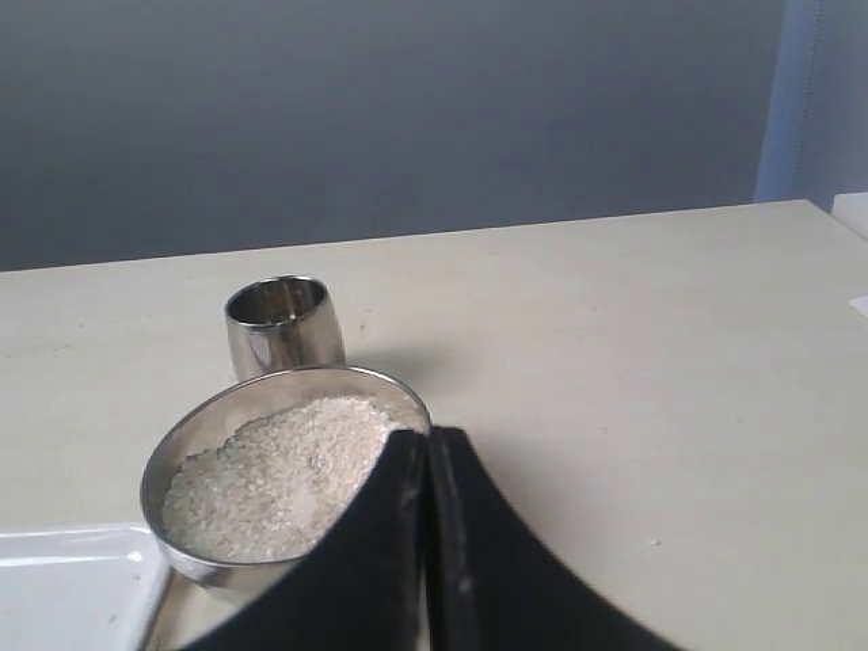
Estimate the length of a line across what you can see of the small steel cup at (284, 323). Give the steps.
Physical size ≈ 6.8 cm
Endpoints: (228, 334), (335, 315)
Size in pixels = √((335 - 228)² + (334 - 315)²) = 109 px
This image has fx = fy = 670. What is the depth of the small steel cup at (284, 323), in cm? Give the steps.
Distance = focal length · physical size / size in pixels = 670 · 6.8 / 109 = 41.8 cm
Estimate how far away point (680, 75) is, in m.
0.893
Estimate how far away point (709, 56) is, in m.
0.885
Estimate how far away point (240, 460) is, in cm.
36.0
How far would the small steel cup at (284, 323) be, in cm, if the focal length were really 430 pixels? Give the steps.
Distance = focal length · physical size / size in pixels = 430 · 6.8 / 109 = 26.8 cm
